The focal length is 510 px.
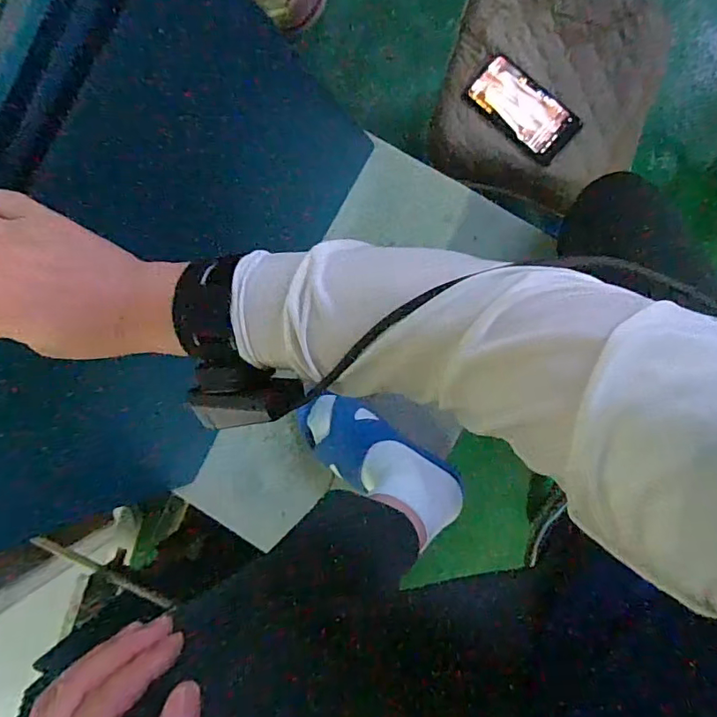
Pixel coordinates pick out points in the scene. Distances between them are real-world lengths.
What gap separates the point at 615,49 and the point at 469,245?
0.36 metres

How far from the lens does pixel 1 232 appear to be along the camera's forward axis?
12.82 inches

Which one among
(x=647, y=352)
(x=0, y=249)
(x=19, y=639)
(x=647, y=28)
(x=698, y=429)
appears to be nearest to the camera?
(x=698, y=429)

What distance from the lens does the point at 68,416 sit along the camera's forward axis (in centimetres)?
65.2

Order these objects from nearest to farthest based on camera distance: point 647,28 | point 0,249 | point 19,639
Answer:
point 0,249 → point 647,28 → point 19,639

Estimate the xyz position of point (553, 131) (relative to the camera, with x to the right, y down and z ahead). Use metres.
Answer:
(0.287, -0.330, 0.692)

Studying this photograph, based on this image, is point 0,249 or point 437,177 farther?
point 437,177

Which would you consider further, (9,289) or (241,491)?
(241,491)

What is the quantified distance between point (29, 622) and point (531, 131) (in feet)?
4.24

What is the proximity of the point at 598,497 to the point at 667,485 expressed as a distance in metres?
0.03

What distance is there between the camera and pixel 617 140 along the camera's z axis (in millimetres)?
684

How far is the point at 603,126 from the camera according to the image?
0.68 m

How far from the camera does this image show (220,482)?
2.624ft

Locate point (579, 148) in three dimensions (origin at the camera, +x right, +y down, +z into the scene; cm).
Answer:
(32.6, -30.7, 69.2)

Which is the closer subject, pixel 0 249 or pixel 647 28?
pixel 0 249

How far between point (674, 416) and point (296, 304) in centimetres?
18.7

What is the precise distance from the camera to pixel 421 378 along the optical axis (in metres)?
0.26

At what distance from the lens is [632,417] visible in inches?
6.34

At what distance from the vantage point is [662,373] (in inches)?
6.35

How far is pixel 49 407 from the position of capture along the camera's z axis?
62.6 centimetres

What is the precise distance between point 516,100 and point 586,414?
26.52 inches

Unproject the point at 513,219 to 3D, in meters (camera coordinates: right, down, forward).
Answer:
(0.210, -0.186, 0.647)

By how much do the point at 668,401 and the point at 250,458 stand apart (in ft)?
2.31
